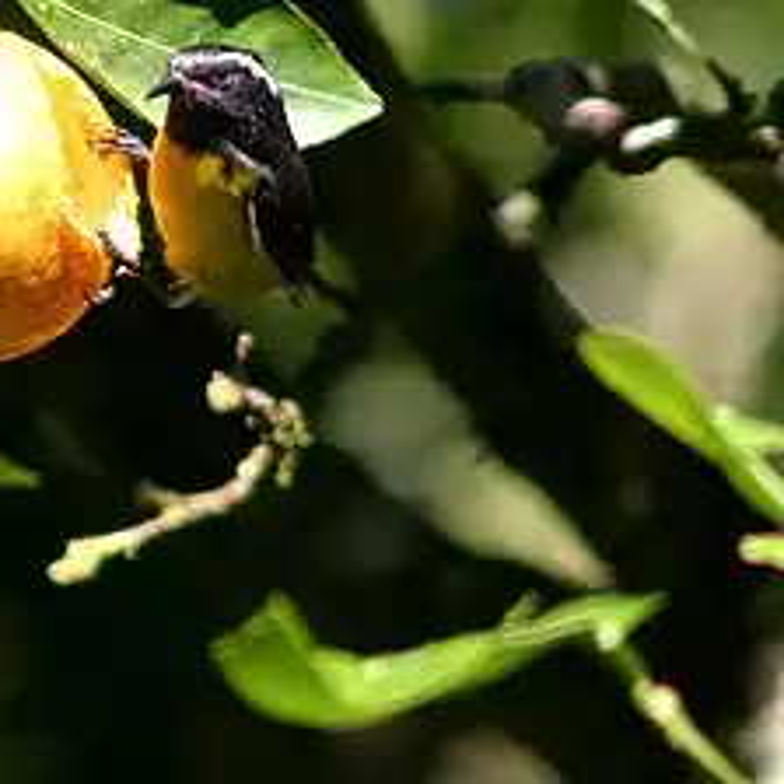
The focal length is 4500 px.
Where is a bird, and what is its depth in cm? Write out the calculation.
Pixel: (229, 180)
Edges: (197, 47), (253, 295)
Size in the image = sqrt((253 - 197)^2 + (295 - 47)^2) = 254 px
Real size ≈ 5.0 cm
Depth = focal length * real size / size in the image = 4500 * 5.0 / 254 = 88.6 cm
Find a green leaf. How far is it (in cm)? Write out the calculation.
Pixel: (411, 673)
Edges: (229, 680), (659, 607)
Size in the image = sqrt((659 - 229)^2 + (680 - 607)^2) = 436 px
Real size ≈ 8.2 cm
Depth = focal length * real size / size in the image = 4500 * 8.2 / 436 = 84.6 cm
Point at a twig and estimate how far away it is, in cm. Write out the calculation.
Pixel: (208, 502)
Edges: (54, 582), (295, 404)
Size in the image = sqrt((295 - 54)^2 + (582 - 404)^2) = 300 px
Real size ≈ 6.3 cm
Depth = focal length * real size / size in the image = 4500 * 6.3 / 300 = 94.5 cm
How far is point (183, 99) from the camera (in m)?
0.865
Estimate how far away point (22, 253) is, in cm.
88.7
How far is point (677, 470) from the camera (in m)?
1.217
